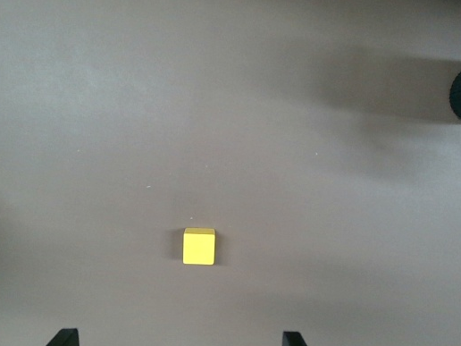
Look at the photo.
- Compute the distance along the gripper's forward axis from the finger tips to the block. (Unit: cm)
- 38.6 cm
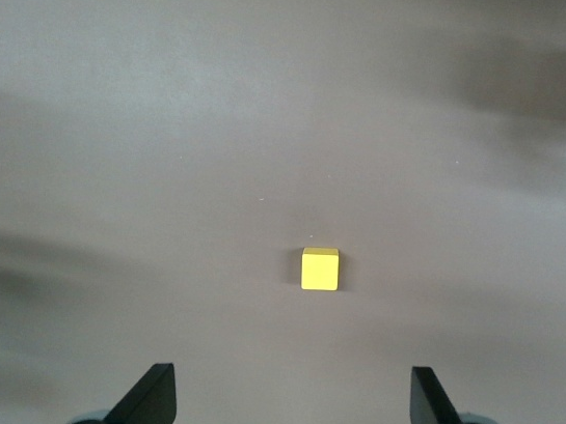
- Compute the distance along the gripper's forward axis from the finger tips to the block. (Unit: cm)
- 38.7 cm
